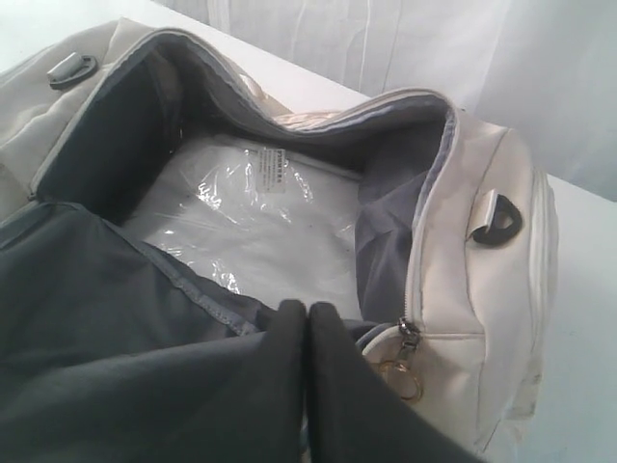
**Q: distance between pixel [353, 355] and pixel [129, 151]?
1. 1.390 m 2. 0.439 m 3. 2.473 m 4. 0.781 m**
2

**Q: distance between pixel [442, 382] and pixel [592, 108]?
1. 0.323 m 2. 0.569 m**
2

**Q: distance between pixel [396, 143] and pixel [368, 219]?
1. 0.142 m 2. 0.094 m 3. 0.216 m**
2

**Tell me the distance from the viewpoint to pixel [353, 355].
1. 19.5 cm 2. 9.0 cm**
2

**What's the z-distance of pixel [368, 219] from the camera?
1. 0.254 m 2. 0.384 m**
2

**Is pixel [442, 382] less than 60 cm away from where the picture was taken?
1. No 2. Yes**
2

